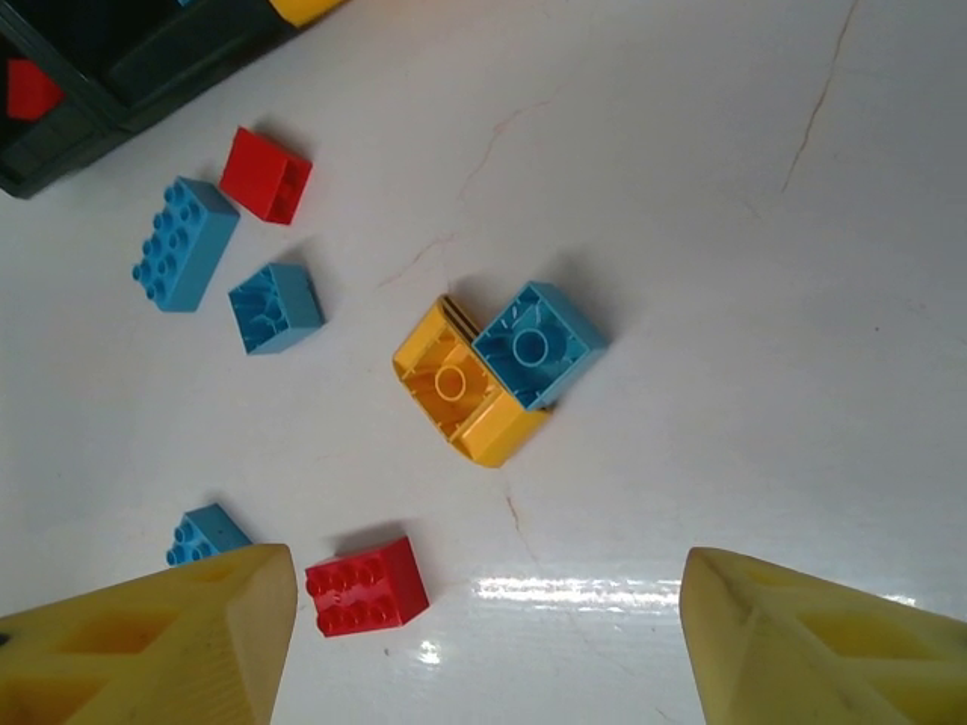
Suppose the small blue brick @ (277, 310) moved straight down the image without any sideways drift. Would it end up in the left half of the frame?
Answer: yes
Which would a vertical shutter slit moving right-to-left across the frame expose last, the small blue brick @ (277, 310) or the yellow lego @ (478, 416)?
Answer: the small blue brick
